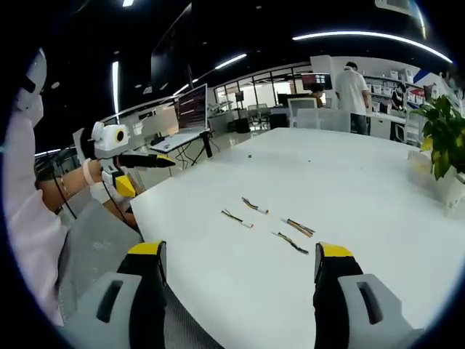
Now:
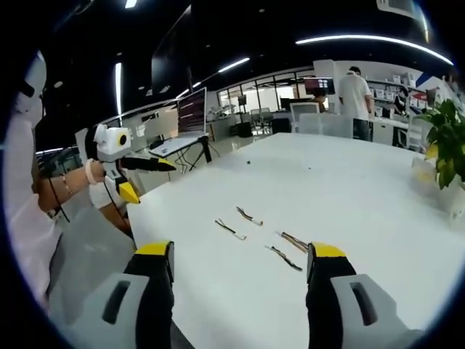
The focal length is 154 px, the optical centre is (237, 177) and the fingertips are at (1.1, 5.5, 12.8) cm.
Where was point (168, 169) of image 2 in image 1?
[169, 164]
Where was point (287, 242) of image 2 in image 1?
[293, 228]
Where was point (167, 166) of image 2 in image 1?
[167, 161]
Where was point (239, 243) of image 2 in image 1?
[246, 231]
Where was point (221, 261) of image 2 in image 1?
[230, 248]
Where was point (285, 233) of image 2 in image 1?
[290, 220]
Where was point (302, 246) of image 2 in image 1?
[307, 232]
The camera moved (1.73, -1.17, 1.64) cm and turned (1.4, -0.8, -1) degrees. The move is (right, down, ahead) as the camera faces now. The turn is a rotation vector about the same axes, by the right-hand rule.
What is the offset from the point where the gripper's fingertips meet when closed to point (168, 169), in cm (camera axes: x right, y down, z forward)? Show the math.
Match in image 1: (169, 164)
Lens distortion: small
With the camera's turn undone = (169, 164) rotated by (-1.4, 0.8, 1) degrees = (172, 167)
Disparity in x = 172 - 168 = 4 px, too small to triangulate
Depth by eye ~ 30.9 cm
Right of the camera ~ -14.7 cm
Down from the camera ~ -1.9 cm
From the fingertips = (right, down, depth) - fingertips = (-14.7, -1.9, 30.9) - (1.1, 5.5, 12.8) = (-15.8, -7.4, 18.1) cm
Between the fingers? no
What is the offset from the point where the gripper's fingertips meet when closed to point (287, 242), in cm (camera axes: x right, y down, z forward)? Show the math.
Match in image 1: (293, 228)
Lens distortion: small
With the camera's turn undone = (293, 228) rotated by (-1.4, 0.8, 1) degrees = (295, 233)
Disparity in y = 233 - 242 = -9 px, too small to triangulate
Depth by eye ~ 26.8 cm
Right of the camera ~ 9.7 cm
Down from the camera ~ 12.5 cm
From the fingertips = (right, down, depth) - fingertips = (9.7, 12.5, 26.8) - (1.1, 5.5, 12.8) = (8.6, 7.0, 14.0) cm
Between the fingers? no
